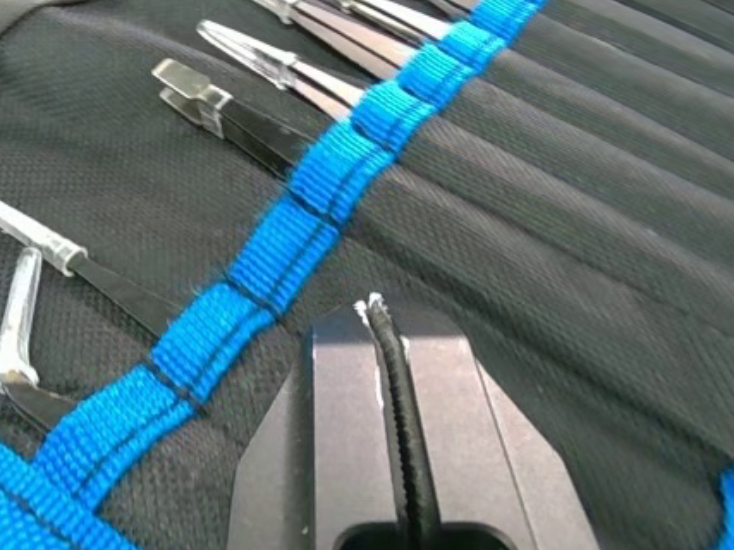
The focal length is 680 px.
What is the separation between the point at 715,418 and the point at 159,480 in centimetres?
8.4

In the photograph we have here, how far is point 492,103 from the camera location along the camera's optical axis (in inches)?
5.64

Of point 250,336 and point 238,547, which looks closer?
point 238,547

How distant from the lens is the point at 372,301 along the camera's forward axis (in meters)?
0.107

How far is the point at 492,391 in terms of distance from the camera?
0.245ft

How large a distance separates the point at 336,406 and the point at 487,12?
0.422ft

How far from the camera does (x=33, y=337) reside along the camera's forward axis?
101 millimetres

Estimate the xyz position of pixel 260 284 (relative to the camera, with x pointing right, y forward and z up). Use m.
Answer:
(-0.018, 0.111, -0.002)

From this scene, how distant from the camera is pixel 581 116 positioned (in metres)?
0.151

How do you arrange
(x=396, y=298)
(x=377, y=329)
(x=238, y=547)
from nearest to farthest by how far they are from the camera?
(x=238, y=547)
(x=377, y=329)
(x=396, y=298)

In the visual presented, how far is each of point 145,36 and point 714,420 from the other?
131mm

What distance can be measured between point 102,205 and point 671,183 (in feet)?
0.366

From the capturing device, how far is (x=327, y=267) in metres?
0.116

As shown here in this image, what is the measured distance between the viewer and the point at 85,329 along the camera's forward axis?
0.342 ft

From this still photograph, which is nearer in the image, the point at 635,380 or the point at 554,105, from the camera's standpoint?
the point at 635,380

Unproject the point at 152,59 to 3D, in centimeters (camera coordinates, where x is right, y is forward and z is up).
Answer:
(-4.6, 13.8, 4.6)

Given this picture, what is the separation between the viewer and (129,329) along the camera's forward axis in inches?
4.17

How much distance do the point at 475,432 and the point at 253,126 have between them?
8.3cm

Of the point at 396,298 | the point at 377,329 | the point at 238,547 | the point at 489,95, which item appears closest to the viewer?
the point at 238,547

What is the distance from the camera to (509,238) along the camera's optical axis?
0.398 feet

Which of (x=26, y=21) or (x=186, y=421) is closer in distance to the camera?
(x=186, y=421)

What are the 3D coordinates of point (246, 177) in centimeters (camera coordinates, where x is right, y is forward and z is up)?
(-2.3, 12.7, 1.8)

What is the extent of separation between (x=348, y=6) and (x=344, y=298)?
83 mm
